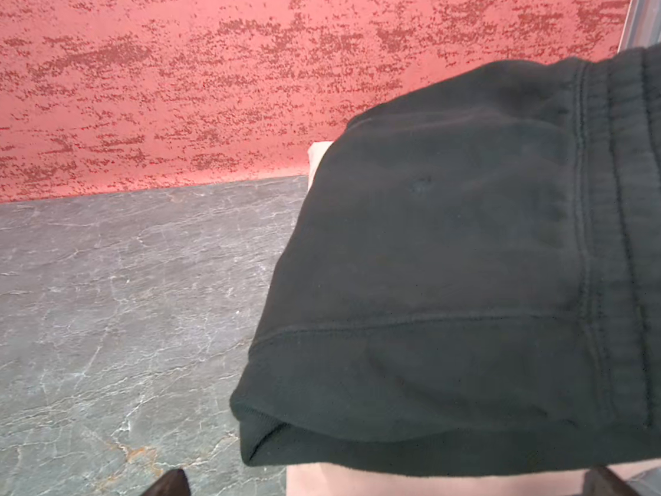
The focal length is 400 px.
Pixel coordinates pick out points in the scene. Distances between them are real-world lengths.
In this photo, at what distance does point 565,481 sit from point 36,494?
0.864 feet

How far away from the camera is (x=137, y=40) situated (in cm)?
42.3

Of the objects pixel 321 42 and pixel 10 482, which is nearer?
pixel 10 482

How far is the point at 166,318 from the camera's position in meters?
0.31

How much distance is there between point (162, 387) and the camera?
10.12 inches

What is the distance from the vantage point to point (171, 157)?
49.3cm

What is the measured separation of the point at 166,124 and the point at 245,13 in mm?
145

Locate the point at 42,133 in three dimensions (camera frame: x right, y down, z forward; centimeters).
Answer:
(-31.3, -11.7, 48.9)

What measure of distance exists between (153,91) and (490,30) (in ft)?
1.16

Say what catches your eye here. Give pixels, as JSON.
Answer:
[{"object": "pink shorts", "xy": [433, 482]}, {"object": "black shorts", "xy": [494, 291]}]

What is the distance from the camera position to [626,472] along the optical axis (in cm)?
16.7

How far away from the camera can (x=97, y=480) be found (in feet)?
0.71

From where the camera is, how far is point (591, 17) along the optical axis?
376mm

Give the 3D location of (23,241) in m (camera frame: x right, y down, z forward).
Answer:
(-0.292, -0.004, 0.425)

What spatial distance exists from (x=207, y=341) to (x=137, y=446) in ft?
0.23

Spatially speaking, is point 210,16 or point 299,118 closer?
point 210,16

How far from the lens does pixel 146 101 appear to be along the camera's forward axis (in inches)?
18.02

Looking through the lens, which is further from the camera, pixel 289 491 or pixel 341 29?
pixel 341 29
